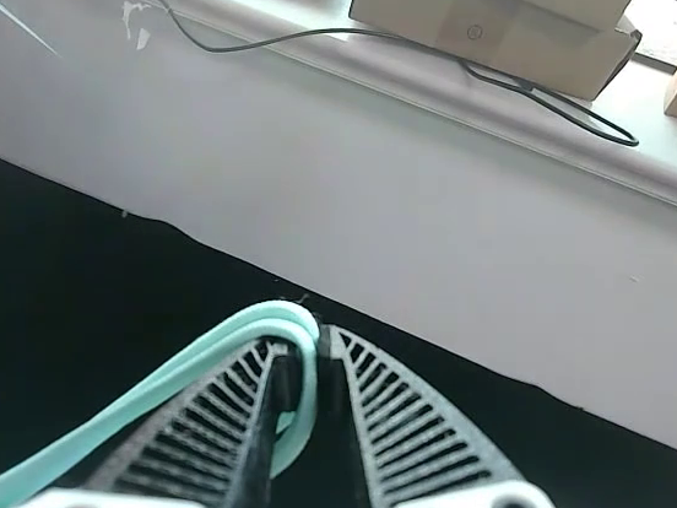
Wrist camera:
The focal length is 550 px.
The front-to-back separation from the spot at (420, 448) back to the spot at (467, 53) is 278 millimetres.
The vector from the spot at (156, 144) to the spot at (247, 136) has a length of 105 millimetres.
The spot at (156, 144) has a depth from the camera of 532 millimetres.
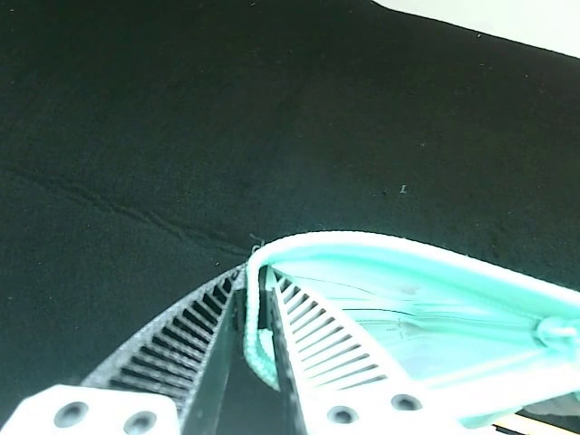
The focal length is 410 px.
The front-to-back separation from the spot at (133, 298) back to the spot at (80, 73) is 60 millimetres.
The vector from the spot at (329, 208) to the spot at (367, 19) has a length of 184 millimetres.
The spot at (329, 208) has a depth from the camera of 316 millimetres.
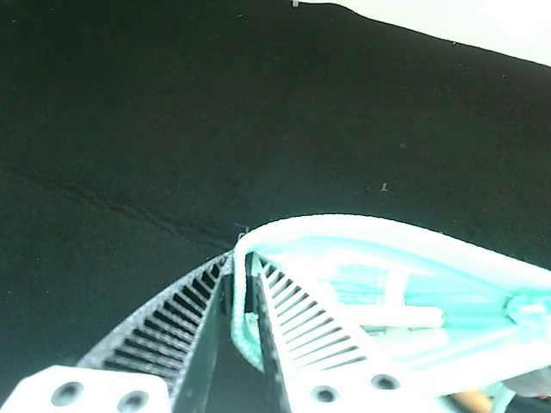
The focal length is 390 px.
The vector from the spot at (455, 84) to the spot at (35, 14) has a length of 387 millimetres.
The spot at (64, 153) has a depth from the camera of 321 millimetres.
